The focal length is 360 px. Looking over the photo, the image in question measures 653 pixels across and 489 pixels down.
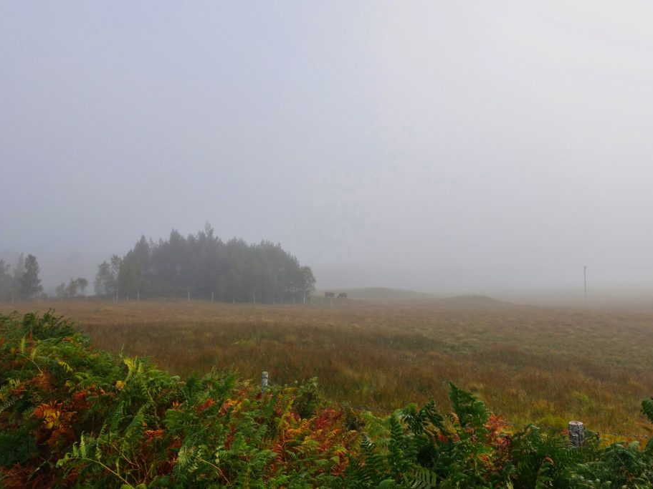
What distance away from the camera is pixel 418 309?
44.0 metres

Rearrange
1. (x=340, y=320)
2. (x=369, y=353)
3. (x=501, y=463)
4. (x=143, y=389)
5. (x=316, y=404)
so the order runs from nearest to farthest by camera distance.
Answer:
(x=501, y=463) → (x=143, y=389) → (x=316, y=404) → (x=369, y=353) → (x=340, y=320)

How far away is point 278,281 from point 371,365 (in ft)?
204

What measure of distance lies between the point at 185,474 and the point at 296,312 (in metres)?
38.9

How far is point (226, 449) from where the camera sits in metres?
2.92

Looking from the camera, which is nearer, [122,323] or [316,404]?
[316,404]

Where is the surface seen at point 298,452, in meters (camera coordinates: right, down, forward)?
(-0.24, 1.81, 3.08)

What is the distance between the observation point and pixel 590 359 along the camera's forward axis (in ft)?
46.4

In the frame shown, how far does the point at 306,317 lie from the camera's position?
32.2 m

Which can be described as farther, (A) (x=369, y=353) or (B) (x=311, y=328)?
(B) (x=311, y=328)

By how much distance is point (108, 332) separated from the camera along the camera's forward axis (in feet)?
52.9

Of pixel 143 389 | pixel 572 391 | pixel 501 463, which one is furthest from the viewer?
pixel 572 391

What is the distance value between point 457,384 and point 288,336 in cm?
942

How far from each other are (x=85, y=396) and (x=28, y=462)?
0.76 m

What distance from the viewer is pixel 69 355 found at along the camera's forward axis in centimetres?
494

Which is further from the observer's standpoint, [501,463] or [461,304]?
[461,304]

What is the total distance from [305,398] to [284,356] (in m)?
5.38

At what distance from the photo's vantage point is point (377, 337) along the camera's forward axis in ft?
58.1

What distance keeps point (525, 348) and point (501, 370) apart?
21.1 ft

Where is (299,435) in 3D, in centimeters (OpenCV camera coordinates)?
(-25, 184, 341)

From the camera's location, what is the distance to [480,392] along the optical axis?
8235 mm

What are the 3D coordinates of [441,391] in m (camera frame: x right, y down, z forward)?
(2.67, 3.43, 8.10)

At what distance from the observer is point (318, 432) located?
3411 millimetres
